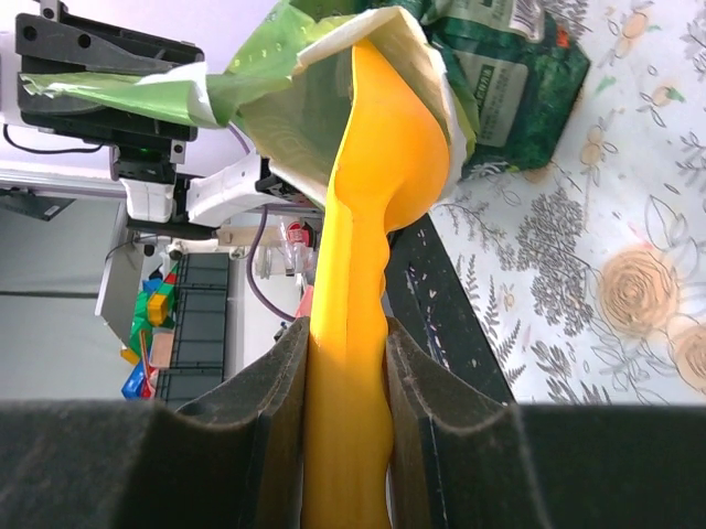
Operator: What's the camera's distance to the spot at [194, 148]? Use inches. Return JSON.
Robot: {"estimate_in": 31.3}
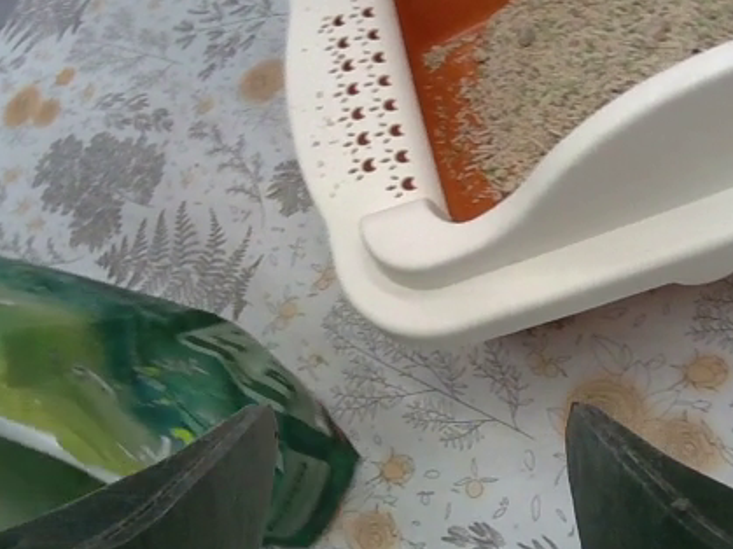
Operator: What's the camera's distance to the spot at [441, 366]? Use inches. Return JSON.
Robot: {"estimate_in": 15.5}
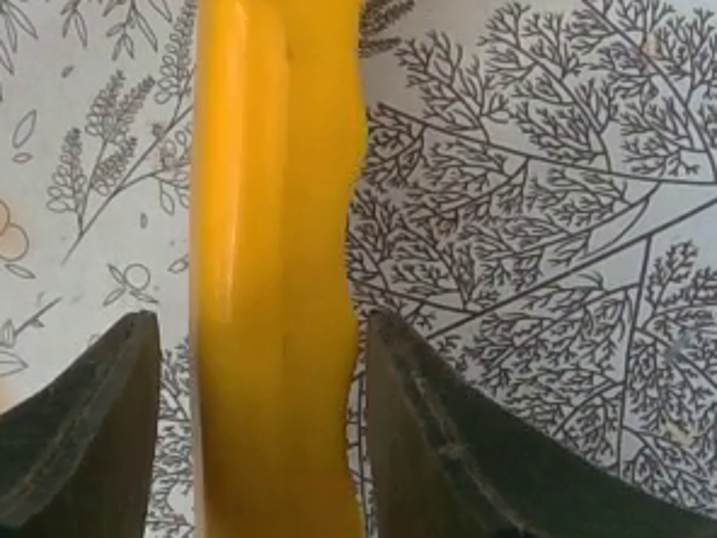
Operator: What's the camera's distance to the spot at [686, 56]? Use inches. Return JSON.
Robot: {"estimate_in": 6.7}
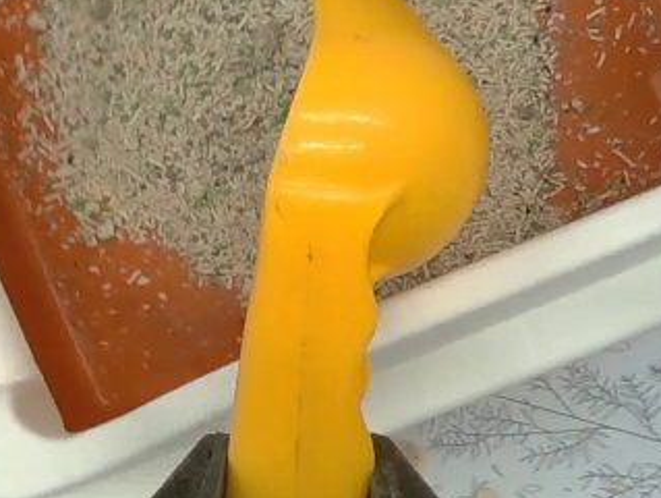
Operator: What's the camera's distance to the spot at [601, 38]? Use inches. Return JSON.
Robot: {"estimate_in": 14.9}
